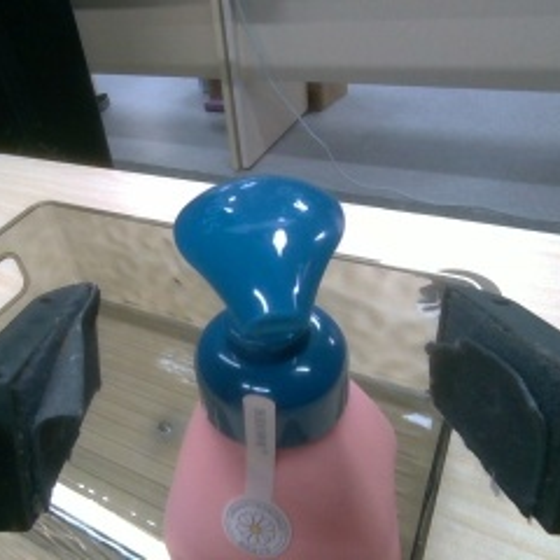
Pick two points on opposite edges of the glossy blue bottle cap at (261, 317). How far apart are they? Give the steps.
Real span: about 4.7 cm
Edges: (259, 178), (263, 395)
Span in the image = sqrt((263 - 259)^2 + (395 - 178)^2) = 217 px
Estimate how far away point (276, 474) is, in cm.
12.1
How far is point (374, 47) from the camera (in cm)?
144.9
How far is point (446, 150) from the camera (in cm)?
184.0
